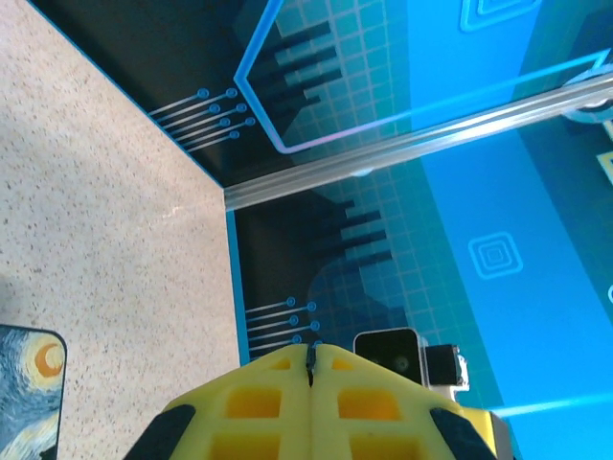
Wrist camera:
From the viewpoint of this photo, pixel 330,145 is 0.754 metres away.
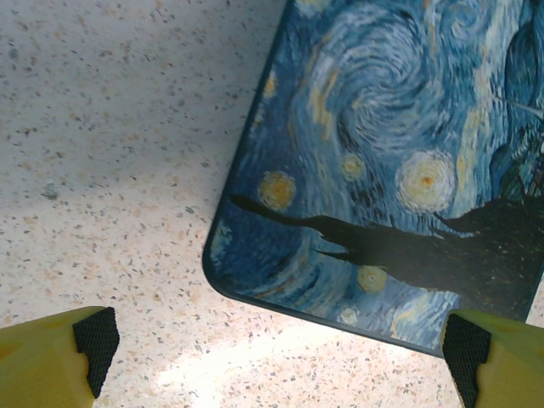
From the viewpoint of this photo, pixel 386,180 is 0.119 metres away.
